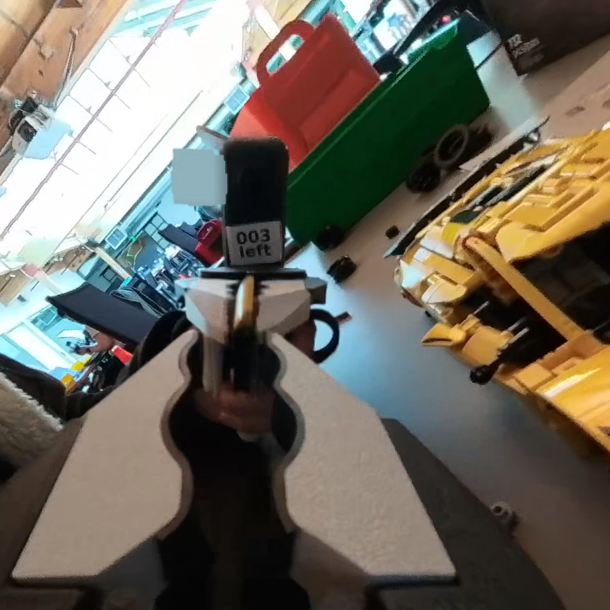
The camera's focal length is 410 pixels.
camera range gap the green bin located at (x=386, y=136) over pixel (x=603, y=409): 48.3 centimetres
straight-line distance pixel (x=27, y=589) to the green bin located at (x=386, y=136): 62.0 centimetres
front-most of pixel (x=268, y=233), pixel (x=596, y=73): Pixel (x=268, y=233)
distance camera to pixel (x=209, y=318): 16.9 centimetres
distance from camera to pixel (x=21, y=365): 37.1 centimetres
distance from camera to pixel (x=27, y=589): 4.9 centimetres
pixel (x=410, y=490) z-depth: 7.6 centimetres
